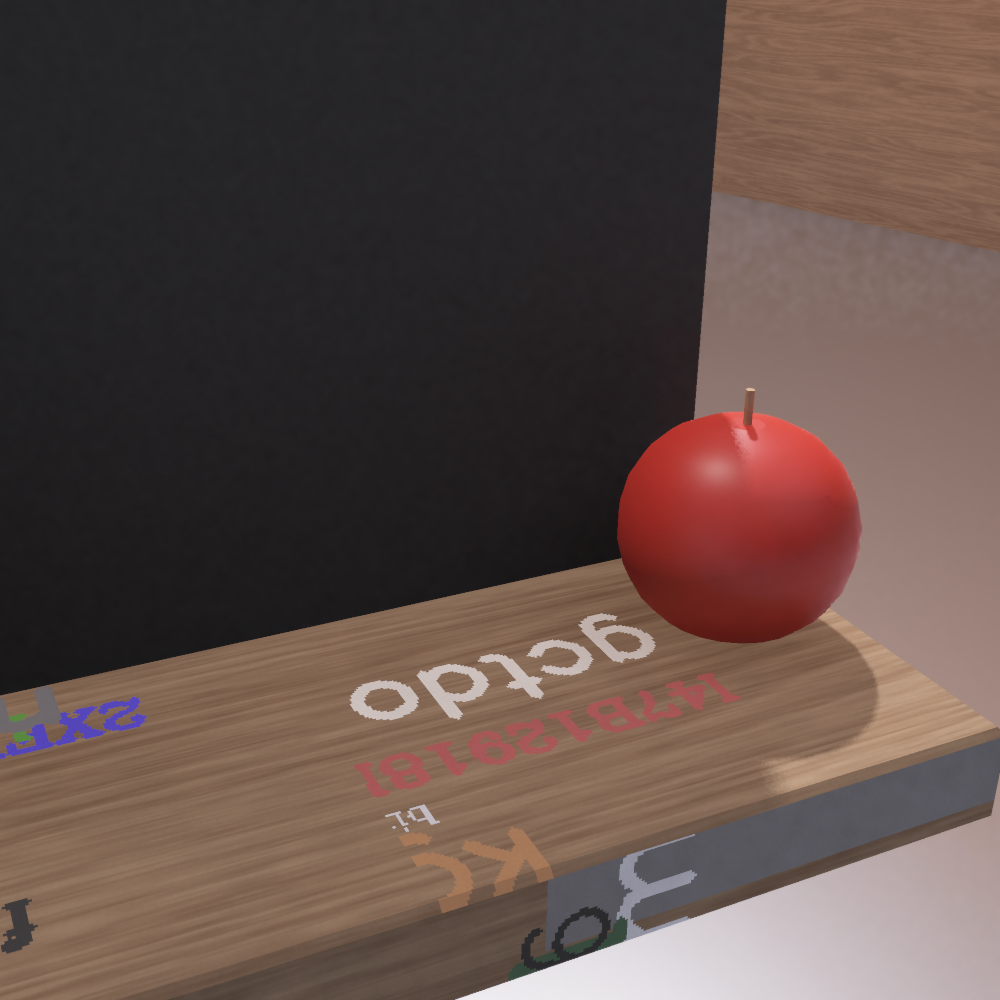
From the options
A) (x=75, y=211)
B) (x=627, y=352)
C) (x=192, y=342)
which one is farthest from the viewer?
(x=627, y=352)

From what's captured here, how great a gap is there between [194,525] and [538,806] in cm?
12.3

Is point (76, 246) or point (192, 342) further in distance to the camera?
point (192, 342)

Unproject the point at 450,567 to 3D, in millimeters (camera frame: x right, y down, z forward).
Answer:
(-15, 21, 413)

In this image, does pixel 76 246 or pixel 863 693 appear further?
pixel 863 693

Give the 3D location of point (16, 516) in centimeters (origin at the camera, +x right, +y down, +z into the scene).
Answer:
(-12.4, 0.4, 34.6)

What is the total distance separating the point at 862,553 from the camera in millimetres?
1806

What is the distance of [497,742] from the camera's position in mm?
346

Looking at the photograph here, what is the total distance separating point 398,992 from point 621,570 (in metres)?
0.175

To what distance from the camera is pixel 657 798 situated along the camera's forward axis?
326 mm

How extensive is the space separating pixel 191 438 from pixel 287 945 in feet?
0.461

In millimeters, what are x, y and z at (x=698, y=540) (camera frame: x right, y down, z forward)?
(53, 11, 360)

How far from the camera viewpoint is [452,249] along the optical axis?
0.372m

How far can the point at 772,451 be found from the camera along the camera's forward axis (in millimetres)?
365

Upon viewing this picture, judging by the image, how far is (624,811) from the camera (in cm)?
32.1

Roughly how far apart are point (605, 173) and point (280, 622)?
0.160 metres

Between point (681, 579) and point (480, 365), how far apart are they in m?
0.085

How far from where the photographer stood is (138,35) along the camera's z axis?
31.5 cm

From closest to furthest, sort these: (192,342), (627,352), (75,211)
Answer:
1. (75,211)
2. (192,342)
3. (627,352)

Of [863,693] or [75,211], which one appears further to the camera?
[863,693]

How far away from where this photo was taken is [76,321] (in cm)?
33.4

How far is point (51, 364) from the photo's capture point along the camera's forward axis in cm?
33.5

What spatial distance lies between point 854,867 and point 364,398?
990mm
